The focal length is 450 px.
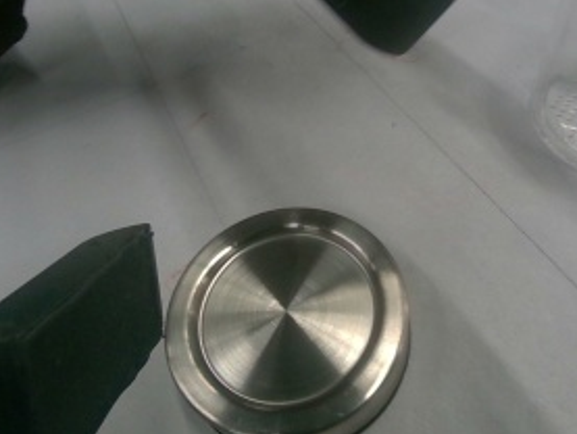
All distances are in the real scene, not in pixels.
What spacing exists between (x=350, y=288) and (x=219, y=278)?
0.041 meters

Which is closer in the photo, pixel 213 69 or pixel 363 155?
pixel 363 155

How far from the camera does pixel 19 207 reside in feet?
0.672

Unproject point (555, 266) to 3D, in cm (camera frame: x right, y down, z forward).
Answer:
(8.9, 1.6, 14.2)

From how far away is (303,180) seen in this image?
0.605 feet

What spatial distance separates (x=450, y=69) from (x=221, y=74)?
0.375 feet

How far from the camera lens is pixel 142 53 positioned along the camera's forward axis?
25.8cm

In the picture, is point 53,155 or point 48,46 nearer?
point 53,155

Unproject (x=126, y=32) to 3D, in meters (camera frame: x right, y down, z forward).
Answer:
(-0.094, -0.108, 0.274)

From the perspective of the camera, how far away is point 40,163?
21.9 cm

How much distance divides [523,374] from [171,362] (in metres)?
0.101

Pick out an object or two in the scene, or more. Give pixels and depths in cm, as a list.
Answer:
- lid (290, 328): 13.0 cm

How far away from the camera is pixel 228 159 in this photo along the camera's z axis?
0.199 m

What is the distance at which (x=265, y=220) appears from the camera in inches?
5.99

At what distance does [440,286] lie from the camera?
14.6cm

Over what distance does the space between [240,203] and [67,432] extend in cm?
12.5

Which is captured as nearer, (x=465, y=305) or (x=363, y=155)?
(x=465, y=305)

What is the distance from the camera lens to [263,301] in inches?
5.38
